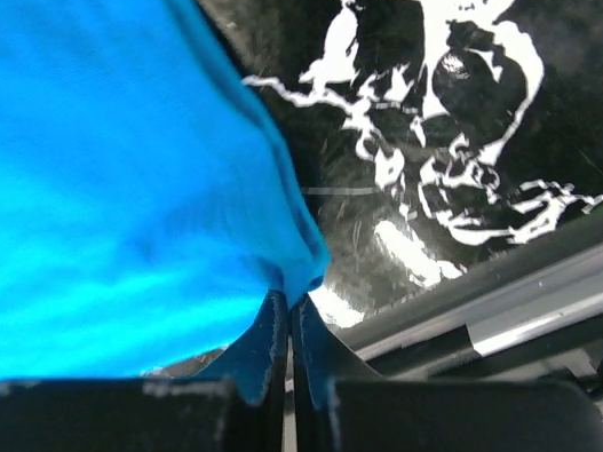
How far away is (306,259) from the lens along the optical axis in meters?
0.147

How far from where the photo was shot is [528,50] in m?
0.105

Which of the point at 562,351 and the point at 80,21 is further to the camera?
the point at 562,351

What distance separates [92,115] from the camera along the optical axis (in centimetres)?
11.5

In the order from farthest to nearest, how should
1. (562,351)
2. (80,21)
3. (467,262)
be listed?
(562,351)
(467,262)
(80,21)

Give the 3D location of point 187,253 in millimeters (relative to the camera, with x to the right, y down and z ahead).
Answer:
(-37, 9, 146)

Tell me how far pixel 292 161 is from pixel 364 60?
0.111ft

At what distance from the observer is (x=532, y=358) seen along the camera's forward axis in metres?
0.181

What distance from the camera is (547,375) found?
0.184 meters

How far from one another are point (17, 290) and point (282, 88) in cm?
12.3

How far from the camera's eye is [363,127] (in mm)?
119

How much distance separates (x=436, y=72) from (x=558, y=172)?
0.049m

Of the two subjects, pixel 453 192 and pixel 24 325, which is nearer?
pixel 453 192

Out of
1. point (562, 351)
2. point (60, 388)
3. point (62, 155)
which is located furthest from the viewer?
point (562, 351)

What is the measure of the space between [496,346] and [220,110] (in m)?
0.147

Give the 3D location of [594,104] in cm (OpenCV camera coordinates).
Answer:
(7.3, -3.0, 11.3)

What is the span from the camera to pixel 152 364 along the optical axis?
0.189 m

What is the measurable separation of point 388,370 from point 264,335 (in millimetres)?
122

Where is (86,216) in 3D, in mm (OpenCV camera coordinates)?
(-66, -3, 136)

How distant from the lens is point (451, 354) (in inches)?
7.54

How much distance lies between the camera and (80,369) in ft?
0.645

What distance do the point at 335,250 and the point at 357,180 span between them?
29 mm

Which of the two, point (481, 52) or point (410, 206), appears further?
point (410, 206)
